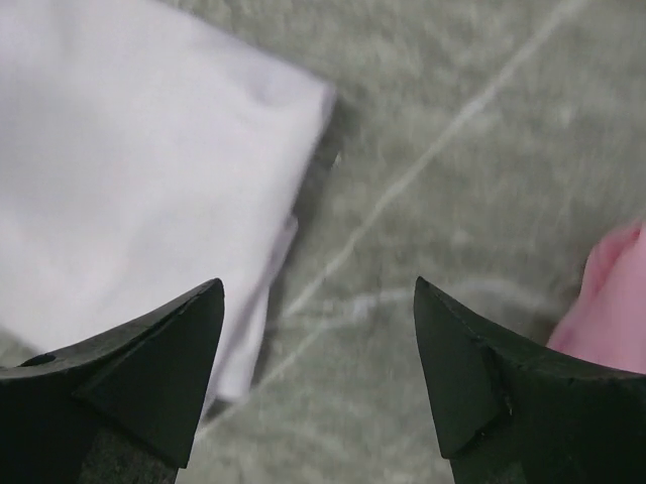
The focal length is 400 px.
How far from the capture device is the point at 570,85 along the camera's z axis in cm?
19.4

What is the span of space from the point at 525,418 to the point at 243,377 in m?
0.201

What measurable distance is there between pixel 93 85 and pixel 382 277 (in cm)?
20.5

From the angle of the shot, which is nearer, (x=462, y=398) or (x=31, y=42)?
(x=462, y=398)

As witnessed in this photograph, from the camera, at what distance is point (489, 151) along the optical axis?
0.203 m

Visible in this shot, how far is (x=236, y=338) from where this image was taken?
0.236 metres

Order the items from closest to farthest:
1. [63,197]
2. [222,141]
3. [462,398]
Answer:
[462,398]
[222,141]
[63,197]

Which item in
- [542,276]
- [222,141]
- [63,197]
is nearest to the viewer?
[542,276]

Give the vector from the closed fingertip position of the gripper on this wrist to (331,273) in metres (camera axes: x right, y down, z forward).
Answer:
(0.006, 0.001, 0.074)

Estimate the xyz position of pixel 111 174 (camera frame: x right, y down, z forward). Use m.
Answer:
(-0.133, -0.039, 0.239)

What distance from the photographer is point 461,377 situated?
0.094 meters

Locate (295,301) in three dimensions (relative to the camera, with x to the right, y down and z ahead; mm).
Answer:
(-20, 36, 228)

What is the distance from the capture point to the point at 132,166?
0.236 metres

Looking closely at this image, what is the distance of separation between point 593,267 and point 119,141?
27.0 cm

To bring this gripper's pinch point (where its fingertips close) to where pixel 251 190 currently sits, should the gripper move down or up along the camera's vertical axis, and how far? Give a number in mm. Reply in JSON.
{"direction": "up", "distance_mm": 47}

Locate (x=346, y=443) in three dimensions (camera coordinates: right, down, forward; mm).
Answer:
(9, 119, 231)

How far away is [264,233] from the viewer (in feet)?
0.742

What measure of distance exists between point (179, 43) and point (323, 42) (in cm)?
8.4

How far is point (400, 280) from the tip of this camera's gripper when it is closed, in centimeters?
8.0

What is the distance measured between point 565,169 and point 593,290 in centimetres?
6.1

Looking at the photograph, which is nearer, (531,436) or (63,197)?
(531,436)

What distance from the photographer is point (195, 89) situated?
8.87 inches

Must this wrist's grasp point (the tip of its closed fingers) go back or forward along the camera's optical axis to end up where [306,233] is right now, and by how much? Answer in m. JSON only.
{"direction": "forward", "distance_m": 0.074}

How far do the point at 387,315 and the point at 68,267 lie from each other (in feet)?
0.661

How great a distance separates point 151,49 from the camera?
22.7cm

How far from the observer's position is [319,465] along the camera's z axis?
235 mm

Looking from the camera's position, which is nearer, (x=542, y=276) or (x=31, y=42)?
(x=542, y=276)
